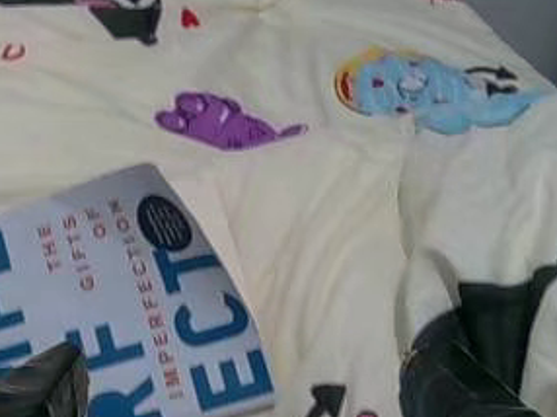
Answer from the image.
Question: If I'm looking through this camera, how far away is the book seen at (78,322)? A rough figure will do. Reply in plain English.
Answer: 42 cm or so.

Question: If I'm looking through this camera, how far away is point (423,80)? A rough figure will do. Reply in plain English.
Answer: 73 cm or so.

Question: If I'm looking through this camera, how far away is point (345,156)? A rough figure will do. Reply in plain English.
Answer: 51 cm or so.

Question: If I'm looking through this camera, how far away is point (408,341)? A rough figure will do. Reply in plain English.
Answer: 39 cm or so.

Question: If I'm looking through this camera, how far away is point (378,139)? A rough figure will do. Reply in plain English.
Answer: 53 cm or so.

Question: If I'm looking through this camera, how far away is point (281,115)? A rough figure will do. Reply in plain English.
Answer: 66 cm or so.

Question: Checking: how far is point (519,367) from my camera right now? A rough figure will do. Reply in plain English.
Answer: It's roughly 38 cm from the lens.

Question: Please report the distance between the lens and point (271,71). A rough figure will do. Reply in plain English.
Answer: Its depth is about 71 cm.

